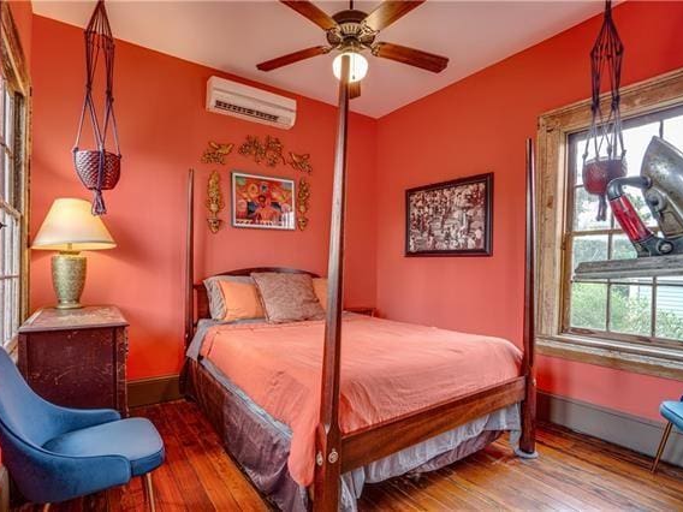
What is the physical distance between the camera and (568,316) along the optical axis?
292 cm

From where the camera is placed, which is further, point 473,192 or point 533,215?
point 473,192

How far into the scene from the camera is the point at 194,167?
10.9 feet

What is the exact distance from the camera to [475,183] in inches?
136

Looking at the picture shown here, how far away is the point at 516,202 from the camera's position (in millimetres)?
3178

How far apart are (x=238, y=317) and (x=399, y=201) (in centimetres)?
218

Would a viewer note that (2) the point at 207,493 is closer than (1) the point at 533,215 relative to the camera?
Yes

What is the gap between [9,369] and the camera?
148 cm

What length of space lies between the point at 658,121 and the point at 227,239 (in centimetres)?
327

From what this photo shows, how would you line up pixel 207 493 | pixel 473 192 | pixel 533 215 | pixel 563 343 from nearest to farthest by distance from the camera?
1. pixel 207 493
2. pixel 533 215
3. pixel 563 343
4. pixel 473 192

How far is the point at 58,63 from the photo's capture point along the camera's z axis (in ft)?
8.97

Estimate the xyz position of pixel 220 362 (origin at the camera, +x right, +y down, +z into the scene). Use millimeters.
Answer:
(-773, 681, 2454)

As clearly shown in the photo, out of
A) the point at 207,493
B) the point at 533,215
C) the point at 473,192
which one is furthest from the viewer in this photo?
the point at 473,192

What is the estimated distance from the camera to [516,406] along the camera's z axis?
239 cm

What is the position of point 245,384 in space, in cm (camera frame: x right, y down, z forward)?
(-52, 69, 207)

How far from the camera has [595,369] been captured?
106 inches

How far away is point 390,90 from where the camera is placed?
385 centimetres

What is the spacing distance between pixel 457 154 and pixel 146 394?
340 cm

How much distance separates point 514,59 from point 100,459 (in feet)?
12.3

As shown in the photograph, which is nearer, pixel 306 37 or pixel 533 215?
pixel 533 215

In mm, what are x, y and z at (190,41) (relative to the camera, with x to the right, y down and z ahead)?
(-1181, -1677, 2997)

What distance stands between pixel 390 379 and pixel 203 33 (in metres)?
2.81

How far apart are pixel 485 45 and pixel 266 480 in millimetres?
3333
